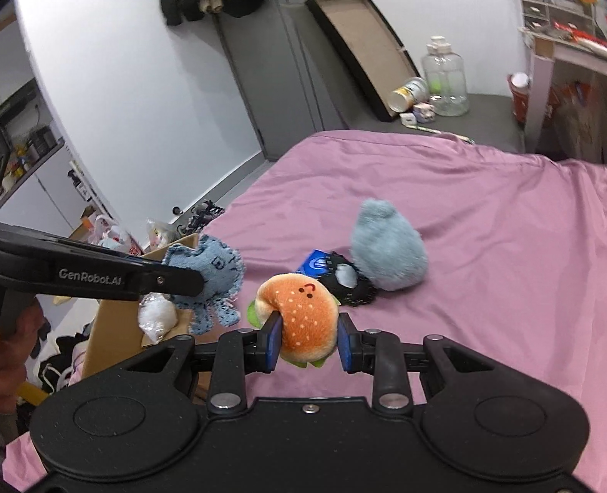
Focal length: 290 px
> Please give distance of the surface at <347, 325> from the surface at <524, 340>. Measure in cm.
Just about 21.5 centimetres.
> How much distance separates the camera from the surface at <315, 127> (cm)?
About 135.6 centimetres from the camera.
> need distance the surface at <267, 35> to the surface at <315, 127>
Measure in cm.
Best guess: 53.9 centimetres.
> Straight-line distance, the surface at <94, 212> to the surface at <461, 120> (cm)?
Looks like 193.4 centimetres.
> how far away is the surface at <347, 325> from the camera in this shot
Measure in cm.
Looks like 12.0 centimetres.
> What's the depth of the surface at <94, 212> in this frame (cm)?
The surface at <94, 212> sits about 145.6 centimetres away.
> Looking at this photo, what's the depth of the surface at <133, 70> (cm)?
Maybe 97.1 centimetres.
